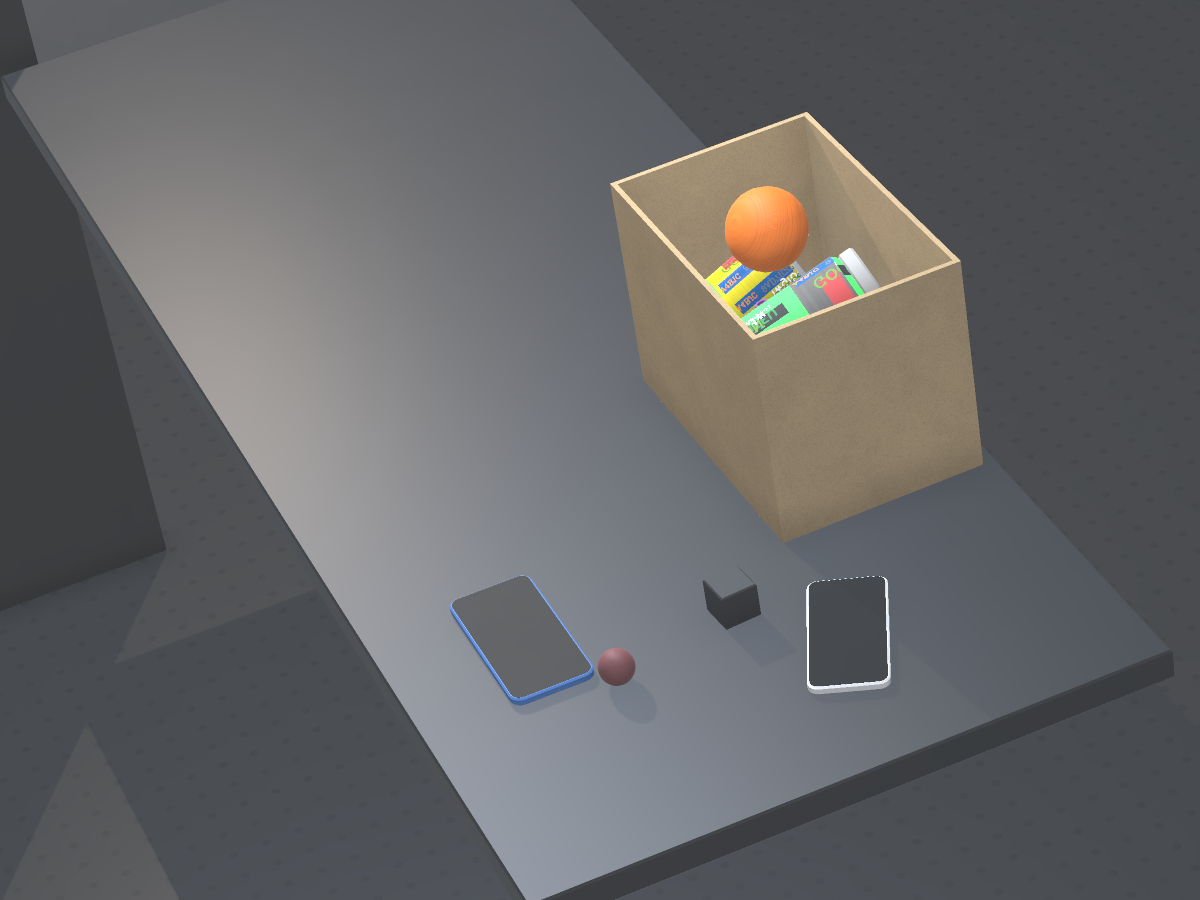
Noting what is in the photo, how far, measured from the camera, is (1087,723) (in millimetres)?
4370

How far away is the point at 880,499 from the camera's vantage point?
11.701ft

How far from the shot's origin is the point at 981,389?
4.891 meters

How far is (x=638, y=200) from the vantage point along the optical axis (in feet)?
12.023

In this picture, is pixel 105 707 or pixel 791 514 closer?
pixel 791 514

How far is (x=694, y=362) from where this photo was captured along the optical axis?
3.602 metres

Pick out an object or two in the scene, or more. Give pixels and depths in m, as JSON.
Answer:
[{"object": "block", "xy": [731, 597], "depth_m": 3.442}]

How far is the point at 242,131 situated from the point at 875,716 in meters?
1.226

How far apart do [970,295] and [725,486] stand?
1490 mm

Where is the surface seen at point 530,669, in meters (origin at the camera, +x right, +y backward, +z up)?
(-0.059, -3.442, -0.188)

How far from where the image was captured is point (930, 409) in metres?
3.538

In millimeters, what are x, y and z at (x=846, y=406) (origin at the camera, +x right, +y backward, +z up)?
(214, -3497, 38)

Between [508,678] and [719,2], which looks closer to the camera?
[508,678]

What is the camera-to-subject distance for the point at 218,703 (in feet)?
15.143

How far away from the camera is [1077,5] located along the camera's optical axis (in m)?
5.583

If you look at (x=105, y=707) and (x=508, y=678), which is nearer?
(x=508, y=678)

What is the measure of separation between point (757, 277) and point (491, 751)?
0.537 meters

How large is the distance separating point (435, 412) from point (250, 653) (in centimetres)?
97.2
